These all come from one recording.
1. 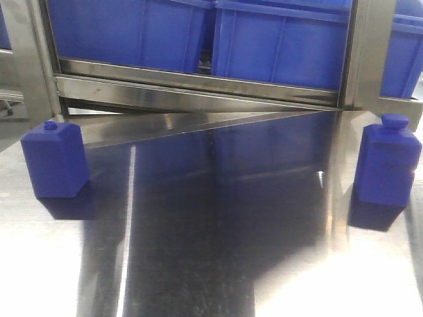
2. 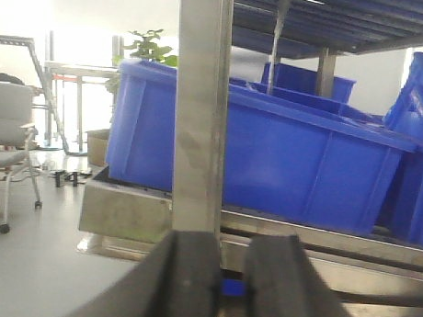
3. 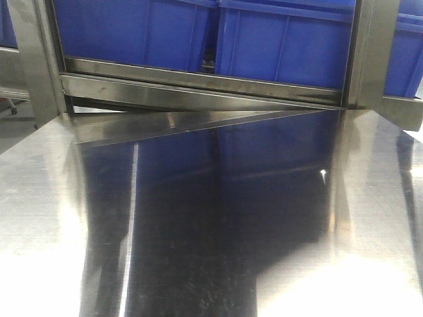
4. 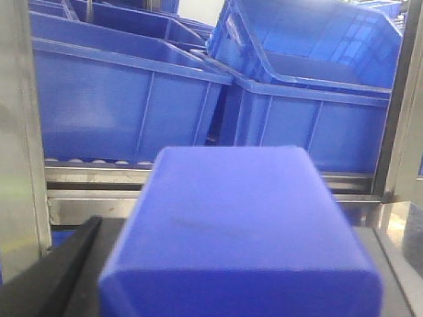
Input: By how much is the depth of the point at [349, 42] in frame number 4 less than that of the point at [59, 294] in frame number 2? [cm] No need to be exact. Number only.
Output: 83
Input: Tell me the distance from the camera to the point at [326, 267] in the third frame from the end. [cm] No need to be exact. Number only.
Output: 61
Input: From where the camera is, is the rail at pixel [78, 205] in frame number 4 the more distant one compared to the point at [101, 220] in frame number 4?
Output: yes
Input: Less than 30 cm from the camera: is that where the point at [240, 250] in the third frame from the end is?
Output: no
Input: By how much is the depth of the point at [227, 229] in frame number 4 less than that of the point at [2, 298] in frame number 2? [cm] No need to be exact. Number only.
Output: 180
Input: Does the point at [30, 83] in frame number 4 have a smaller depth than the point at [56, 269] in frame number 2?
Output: yes
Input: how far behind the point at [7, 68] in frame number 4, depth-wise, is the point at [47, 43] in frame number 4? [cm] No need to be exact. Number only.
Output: 12
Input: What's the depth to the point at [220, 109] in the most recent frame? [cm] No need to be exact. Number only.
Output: 79
